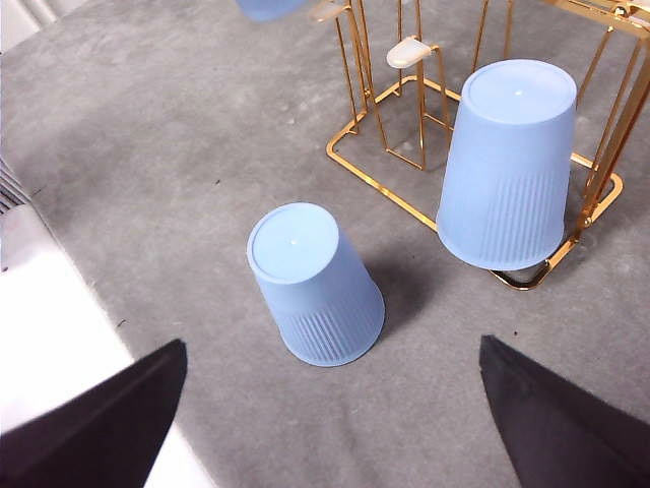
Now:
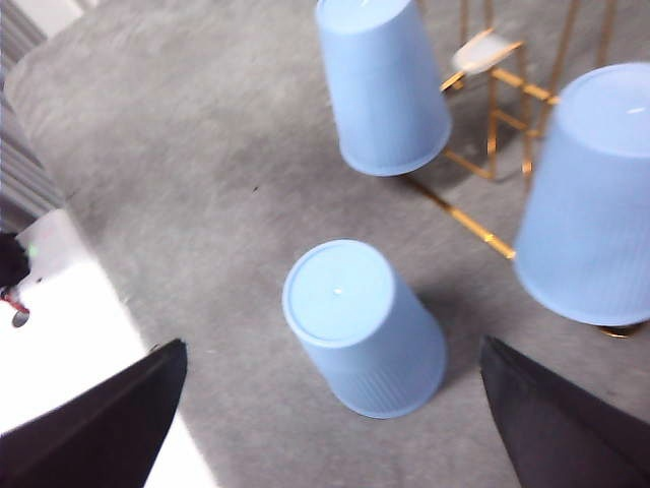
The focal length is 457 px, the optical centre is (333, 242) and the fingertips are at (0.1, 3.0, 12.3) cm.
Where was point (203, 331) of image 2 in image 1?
[169, 306]
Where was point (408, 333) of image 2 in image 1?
[352, 283]
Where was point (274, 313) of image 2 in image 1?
[235, 288]
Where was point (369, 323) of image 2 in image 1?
[318, 265]
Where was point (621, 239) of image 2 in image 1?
[511, 193]
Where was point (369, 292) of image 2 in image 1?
[319, 240]
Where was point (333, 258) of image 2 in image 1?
[290, 217]
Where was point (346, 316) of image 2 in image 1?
[300, 260]
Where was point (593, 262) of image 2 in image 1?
[492, 214]
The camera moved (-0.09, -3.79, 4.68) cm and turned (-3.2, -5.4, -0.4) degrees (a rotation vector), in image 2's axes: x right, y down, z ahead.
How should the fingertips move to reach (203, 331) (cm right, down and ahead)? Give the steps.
Match in image 1: (169, 306)
Lens distortion: small
With the camera's turn undone = (169, 306) rotated by (3.2, 5.4, 0.4) degrees = (217, 278)
Shift in y = 278 − 331 = -53 px
Pixels from centre = 278 − 242 = 36 px
Depth = (focal length × move down − pixels from centre × move ahead) / shift = (457 × (-3.79) − 36 × 4.68) / (-53) = (-1732.03 − 168.48) / (-53) = -1900.51 / (-53) = 35.9 cm
Right of the camera = (x − centre x) × depth / focal length = (203 − 333) × 35.9 / 457 = -10.2 cm
Down from the camera = (y − centre y) × depth / focal length = (331 − 242) × 35.9 / 457 = 7.0 cm
From the fingertips = (right, down, depth) − fingertips = (-10.2, 7.0, 35.9) − (0.1, 3.0, 12.3) = (-10.3, 4.0, 23.6) cm
Is that point where the fingertips would close? no
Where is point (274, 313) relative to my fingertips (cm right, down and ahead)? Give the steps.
Match in image 1: (235, 288)
Lens distortion: small
With the camera's turn undone = (235, 288) rotated by (3.2, 5.4, 0.4) degrees = (279, 261)
Shift in y = 261 − 313 = -52 px
Pixels from centre = 261 − 242 = 19 px
Depth = (focal length × move down − pixels from centre × move ahead) / shift = (457 × (-3.79) − 19 × 4.68) / (-52) = (-1732.03 − 88.92) / (-52) = -1820.95 / (-52) = 35.0 cm
Right of the camera = (x − centre x) × depth / focal length = (274 − 333) × 35.0 / 457 = -4.5 cm
Down from the camera = (y − centre y) × depth / focal length = (313 − 242) × 35.0 / 457 = 5.4 cm
From the fingertips = (right, down, depth) − fingertips = (-4.5, 5.4, 35.0) − (0.1, 3.0, 12.3) = (-4.6, 2.4, 22.7) cm
Is that point where the fingertips would close? no
